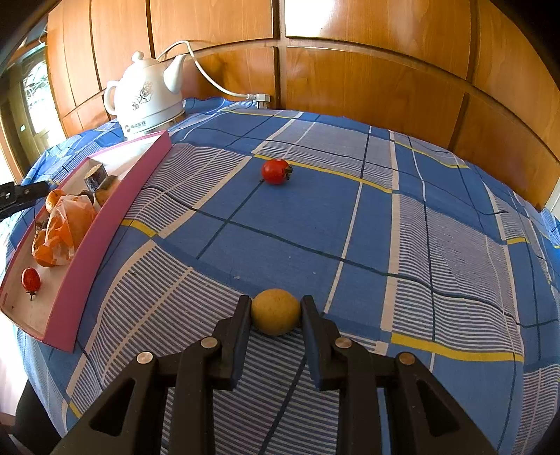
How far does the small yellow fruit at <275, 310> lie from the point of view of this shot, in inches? 4.2 in
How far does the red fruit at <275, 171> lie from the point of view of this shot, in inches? 7.7 in
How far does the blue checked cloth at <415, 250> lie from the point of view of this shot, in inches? 5.9 in
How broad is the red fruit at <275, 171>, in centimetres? 2.9 cm
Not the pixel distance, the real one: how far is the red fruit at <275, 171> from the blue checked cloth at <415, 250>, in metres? 0.144 m
